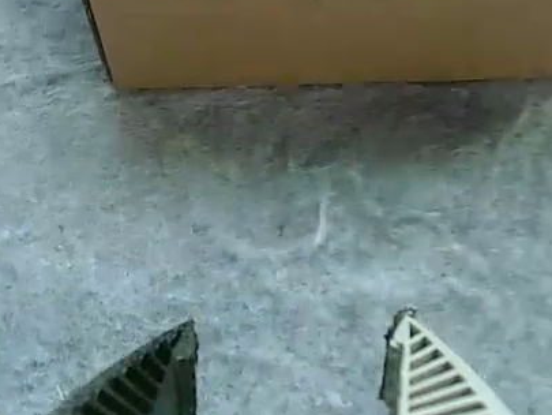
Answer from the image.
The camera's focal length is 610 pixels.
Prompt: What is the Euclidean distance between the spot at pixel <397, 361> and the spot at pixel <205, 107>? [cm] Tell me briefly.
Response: 10.4 cm

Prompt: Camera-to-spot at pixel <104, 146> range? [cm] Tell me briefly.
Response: Approximately 17.9 cm.

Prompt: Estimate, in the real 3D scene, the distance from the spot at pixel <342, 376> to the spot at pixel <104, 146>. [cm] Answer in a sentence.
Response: That's roughly 9.4 cm.

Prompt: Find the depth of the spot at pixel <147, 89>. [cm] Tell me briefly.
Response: Depth: 18.7 cm.

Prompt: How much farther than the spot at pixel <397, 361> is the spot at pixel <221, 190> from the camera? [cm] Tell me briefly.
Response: About 6.3 cm.

